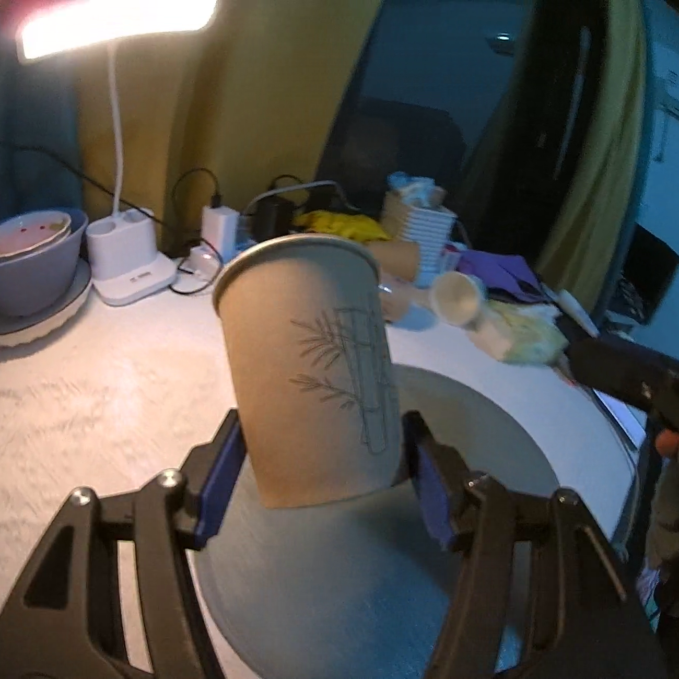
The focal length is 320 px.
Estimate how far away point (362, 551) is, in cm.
16.7
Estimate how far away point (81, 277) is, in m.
0.280
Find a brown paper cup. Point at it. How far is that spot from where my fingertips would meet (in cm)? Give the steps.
Where the fingertips would meet: pixel (320, 421), depth ~ 13.1 cm
Brown paper cup: pixel (299, 309), depth ~ 9.6 cm
Forward = object depth - fingertip depth = 9.6 - 13.1 = -3.5 cm
Right of the fingertips ~ -0.7 cm
Down from the fingertips ~ -4.3 cm
Straight-line distance = sqrt(forward**2 + right**2 + down**2) = sqrt((-3.5)**2 + (-0.7)**2 + (-4.3)**2) = 5.6 cm
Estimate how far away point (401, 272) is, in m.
0.457
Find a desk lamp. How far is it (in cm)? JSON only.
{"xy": [128, 262], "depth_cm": 32.3}
